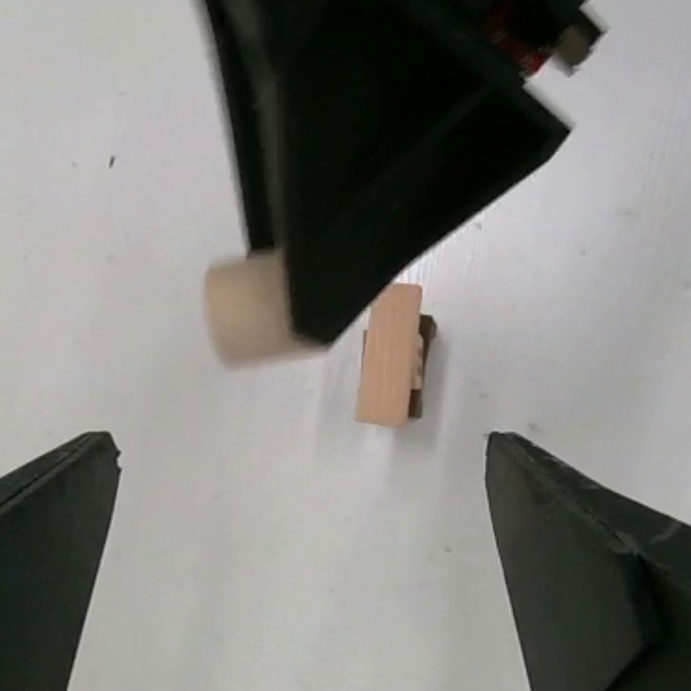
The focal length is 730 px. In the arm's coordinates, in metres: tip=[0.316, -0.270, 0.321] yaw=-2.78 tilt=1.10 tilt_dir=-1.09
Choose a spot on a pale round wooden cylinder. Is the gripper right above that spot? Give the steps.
Pale round wooden cylinder: pixel (247, 293)
Going straight down, the gripper lands at: (430, 491)
Gap right in the image: about -0.022 m
Gap up in the image: about 0.045 m
Image right, in the arm's axes = (cos(yaw), sin(yaw)) = (cos(-2.78), sin(-2.78)) = (-0.935, -0.354)
Image up, in the arm's axes = (-sin(yaw), cos(yaw)) = (0.354, -0.935)
Move = gap right * image right + gap up * image up = -0.022 * (-0.935, -0.354) + 0.045 * (0.354, -0.935) = (0.037, -0.034) m
New position = tip + move = (0.316, -0.270) + (0.037, -0.034) = (0.353, -0.304) m
Distance to move = sqrt(0.037^2 + (-0.034)^2) = 0.050 m
Lined up (within 0.02 m)? 0.050 >= 0.02, so no
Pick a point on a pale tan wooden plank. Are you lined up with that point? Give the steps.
Pale tan wooden plank: pixel (389, 345)
Going straight down, the gripper lands at: (430, 491)
Gap right in the image: about -0.012 m
Gap up in the image: about 0.074 m
Image right, in the arm's axes = (cos(yaw), sin(yaw)) = (cos(-2.78), sin(-2.78)) = (-0.935, -0.354)
Image up, in the arm's axes = (-sin(yaw), cos(yaw)) = (0.354, -0.935)
Move = gap right * image right + gap up * image up = -0.012 * (-0.935, -0.354) + 0.074 * (0.354, -0.935) = (0.037, -0.065) m
New position = tip + move = (0.316, -0.270) + (0.037, -0.065) = (0.353, -0.335) m
Distance to move = sqrt(0.037^2 + (-0.065)^2) = 0.075 m
Lined up (within 0.02 m)? 0.075 >= 0.02, so no
